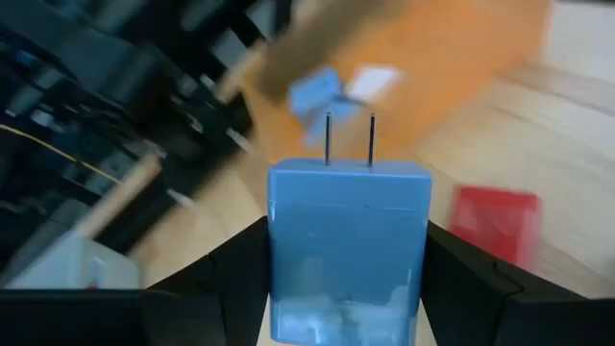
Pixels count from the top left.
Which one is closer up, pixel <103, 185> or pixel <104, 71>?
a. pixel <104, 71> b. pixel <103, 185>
a.
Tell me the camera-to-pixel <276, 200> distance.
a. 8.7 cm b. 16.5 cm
a.
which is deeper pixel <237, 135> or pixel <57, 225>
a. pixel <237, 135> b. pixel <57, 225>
b.
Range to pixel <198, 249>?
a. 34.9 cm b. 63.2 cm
a.
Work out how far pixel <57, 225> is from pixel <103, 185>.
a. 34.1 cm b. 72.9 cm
b.
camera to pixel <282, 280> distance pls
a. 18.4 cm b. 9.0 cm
b.
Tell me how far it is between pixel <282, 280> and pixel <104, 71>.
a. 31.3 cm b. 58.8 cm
a.
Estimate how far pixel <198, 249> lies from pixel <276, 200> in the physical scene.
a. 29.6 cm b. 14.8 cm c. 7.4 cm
a.
